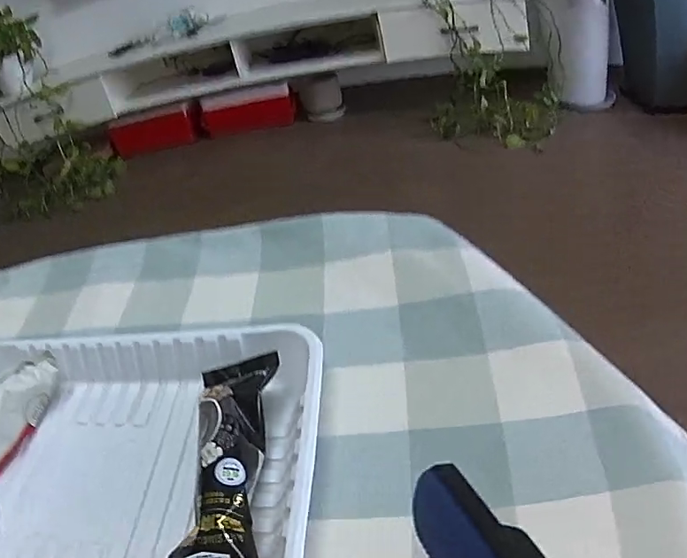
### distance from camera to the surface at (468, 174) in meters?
1.52m

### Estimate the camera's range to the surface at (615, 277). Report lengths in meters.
1.12m

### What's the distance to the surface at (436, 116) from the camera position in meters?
1.83m

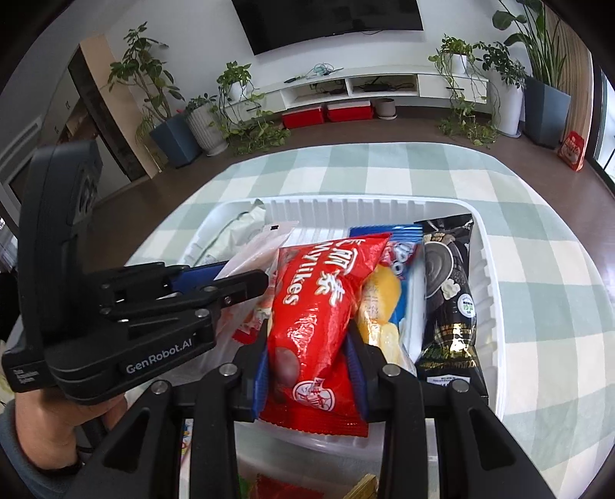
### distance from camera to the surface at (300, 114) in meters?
1.60m

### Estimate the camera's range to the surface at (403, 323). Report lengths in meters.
0.15m

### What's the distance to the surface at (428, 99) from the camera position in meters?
1.36m

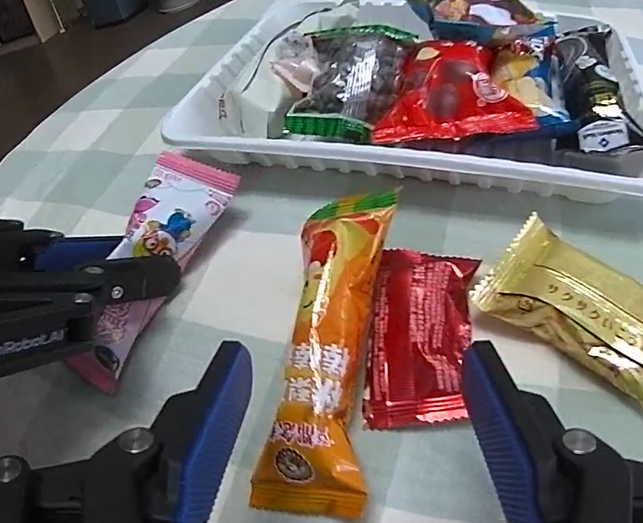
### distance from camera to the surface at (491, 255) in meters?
0.19m

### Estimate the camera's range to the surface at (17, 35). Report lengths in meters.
2.37m

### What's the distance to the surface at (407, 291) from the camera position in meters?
0.17m

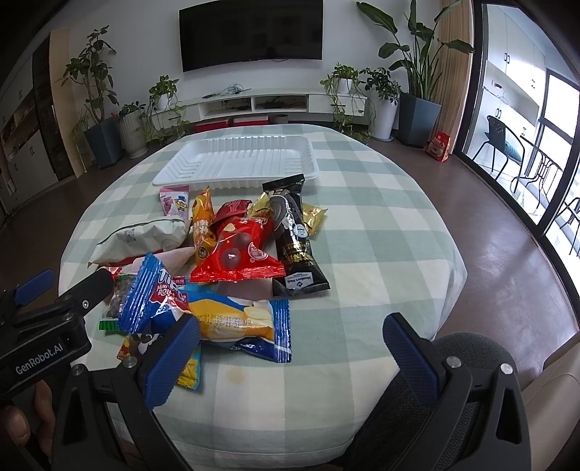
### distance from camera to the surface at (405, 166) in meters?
1.51m

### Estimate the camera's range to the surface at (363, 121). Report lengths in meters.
1.84m

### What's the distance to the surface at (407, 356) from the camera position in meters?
0.08m

